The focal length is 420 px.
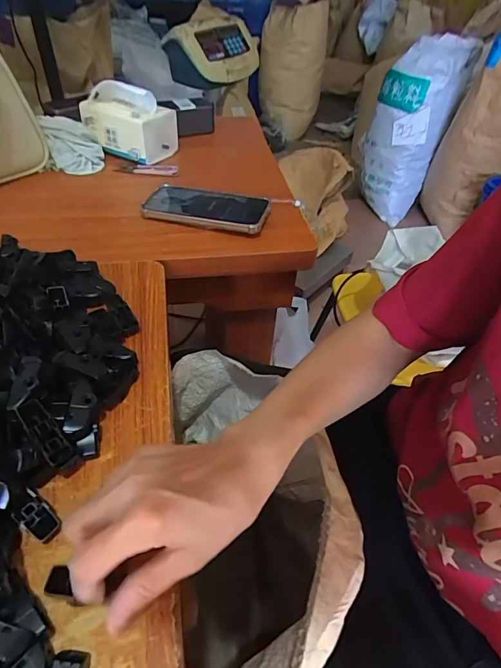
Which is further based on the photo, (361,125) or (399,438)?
(361,125)

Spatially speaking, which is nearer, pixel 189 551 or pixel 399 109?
pixel 189 551

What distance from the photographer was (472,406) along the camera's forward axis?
0.260 meters

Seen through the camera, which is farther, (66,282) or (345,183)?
(345,183)

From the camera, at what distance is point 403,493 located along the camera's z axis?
339mm

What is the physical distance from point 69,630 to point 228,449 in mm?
141

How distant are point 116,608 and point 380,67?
2.345 m

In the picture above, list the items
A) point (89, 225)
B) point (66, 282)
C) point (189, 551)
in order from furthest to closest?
point (89, 225)
point (66, 282)
point (189, 551)

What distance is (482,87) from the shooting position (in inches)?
49.71

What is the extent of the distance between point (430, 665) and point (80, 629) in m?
0.279

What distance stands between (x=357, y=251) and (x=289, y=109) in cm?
95.5

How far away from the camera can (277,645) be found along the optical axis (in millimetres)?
309

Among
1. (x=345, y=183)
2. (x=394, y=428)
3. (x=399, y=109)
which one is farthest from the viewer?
(x=399, y=109)

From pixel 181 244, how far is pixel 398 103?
1266mm

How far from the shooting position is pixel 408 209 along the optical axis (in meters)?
1.637

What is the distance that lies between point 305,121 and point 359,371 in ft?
7.092

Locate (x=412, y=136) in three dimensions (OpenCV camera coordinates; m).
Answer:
(0.566, -0.690, 1.452)

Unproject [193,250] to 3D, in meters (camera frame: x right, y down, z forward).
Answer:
(-0.071, -0.105, 0.521)

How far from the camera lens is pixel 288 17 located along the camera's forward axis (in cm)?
178.0

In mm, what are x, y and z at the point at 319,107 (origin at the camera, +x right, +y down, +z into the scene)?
(366, -1202, 2199)

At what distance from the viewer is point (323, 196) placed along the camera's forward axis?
1.266 m

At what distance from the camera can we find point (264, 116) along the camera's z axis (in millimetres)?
2029

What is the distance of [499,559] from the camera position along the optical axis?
0.234 meters
